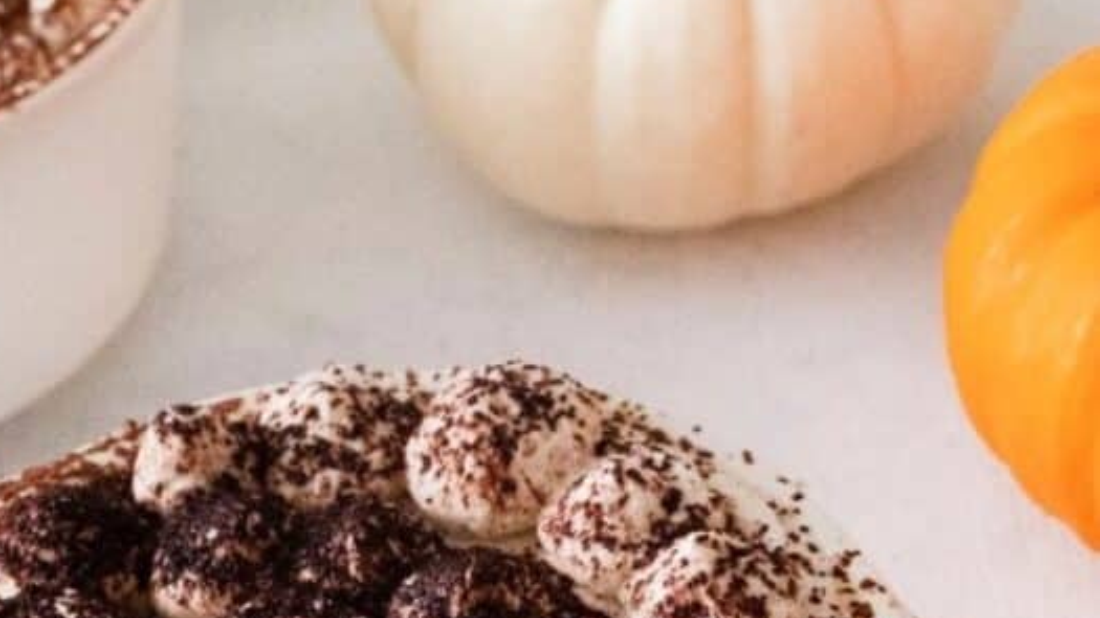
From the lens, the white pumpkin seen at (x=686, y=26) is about six hundred three millimetres away.
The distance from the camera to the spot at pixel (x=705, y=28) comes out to six hundred three millimetres.
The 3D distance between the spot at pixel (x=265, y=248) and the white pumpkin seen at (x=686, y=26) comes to sixty-nine millimetres.
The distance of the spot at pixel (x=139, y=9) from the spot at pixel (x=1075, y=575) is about one hundred thirty-one millimetres.
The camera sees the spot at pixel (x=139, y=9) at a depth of five hundred eighty-one millimetres.
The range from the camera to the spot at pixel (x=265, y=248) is six hundred thirty-eight millimetres.
